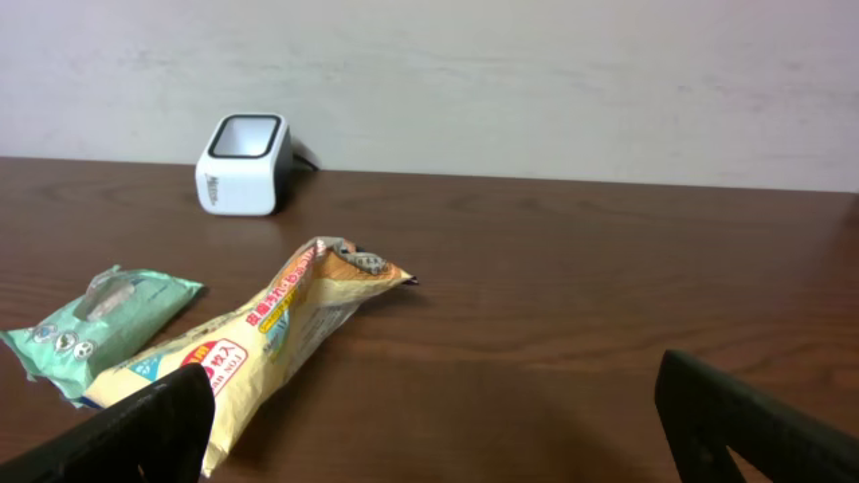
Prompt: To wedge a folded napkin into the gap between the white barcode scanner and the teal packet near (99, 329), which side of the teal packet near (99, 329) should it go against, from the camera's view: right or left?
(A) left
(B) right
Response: (B) right

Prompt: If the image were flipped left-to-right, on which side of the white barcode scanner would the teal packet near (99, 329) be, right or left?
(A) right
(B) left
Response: (A) right

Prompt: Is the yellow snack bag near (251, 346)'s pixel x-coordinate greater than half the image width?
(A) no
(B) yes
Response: (A) no

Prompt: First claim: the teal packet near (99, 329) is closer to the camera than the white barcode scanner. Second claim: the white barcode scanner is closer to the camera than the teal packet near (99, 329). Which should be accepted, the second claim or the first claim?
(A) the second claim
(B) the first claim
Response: (B) the first claim

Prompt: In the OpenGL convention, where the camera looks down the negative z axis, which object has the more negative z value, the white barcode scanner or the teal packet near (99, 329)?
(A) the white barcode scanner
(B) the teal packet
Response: (A) the white barcode scanner

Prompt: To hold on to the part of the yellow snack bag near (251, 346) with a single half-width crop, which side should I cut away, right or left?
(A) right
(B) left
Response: (A) right

